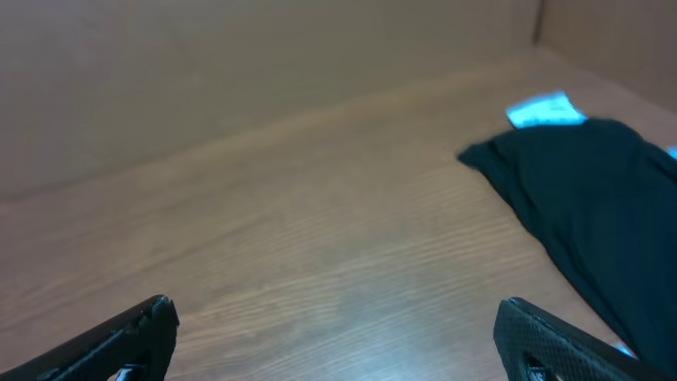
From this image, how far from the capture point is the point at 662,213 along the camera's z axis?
1.163ft

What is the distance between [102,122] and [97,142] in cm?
4.6

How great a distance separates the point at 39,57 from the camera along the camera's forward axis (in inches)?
20.75

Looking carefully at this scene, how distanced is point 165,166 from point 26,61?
0.826 ft

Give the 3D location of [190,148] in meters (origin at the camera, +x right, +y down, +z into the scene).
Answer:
(-0.289, -0.081, 0.684)

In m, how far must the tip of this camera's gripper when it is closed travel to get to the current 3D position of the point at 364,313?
0.295

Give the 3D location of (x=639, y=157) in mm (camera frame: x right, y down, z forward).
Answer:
(361, -38, 403)

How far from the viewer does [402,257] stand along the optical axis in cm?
41.1

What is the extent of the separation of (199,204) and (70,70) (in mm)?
301

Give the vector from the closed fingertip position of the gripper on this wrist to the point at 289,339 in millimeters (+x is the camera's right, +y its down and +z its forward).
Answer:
(-49, 126, 272)

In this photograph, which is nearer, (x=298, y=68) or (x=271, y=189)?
(x=271, y=189)

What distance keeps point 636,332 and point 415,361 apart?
0.194m

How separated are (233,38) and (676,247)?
2.091 ft

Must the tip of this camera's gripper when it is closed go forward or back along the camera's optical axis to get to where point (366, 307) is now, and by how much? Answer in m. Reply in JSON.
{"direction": "forward", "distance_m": 0.280}

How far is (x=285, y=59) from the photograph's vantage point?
2.017ft

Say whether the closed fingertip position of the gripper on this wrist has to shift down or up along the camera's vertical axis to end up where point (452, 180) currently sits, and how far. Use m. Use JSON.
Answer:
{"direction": "up", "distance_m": 0.047}

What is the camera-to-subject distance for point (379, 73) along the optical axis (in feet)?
2.207

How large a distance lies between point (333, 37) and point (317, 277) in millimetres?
424

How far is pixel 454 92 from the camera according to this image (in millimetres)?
640

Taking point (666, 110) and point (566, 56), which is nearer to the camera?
point (666, 110)

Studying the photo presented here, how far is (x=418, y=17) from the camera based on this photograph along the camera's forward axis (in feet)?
2.029

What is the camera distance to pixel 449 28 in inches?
25.40

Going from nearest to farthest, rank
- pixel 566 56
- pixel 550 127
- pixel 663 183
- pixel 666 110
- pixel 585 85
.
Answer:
pixel 663 183 < pixel 550 127 < pixel 666 110 < pixel 585 85 < pixel 566 56

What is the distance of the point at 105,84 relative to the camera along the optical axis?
57.4 cm

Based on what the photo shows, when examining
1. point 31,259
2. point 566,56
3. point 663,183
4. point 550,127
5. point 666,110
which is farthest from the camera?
point 566,56

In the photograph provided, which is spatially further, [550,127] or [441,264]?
[550,127]

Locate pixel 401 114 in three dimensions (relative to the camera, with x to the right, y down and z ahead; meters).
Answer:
(0.120, -0.135, 0.623)
